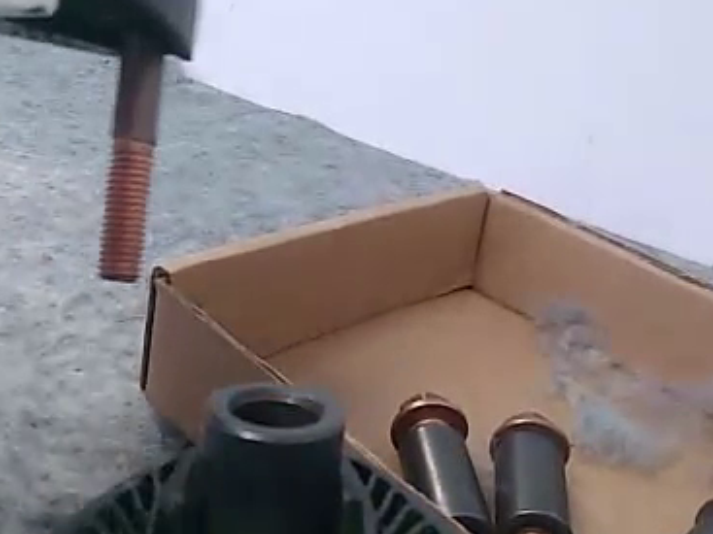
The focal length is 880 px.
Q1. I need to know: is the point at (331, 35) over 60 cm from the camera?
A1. no

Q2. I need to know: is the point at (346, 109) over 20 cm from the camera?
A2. yes

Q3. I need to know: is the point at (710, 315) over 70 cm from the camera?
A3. no

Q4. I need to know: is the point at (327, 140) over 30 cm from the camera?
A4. yes

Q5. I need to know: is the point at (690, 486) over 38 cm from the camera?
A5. no

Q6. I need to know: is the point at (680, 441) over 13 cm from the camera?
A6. yes

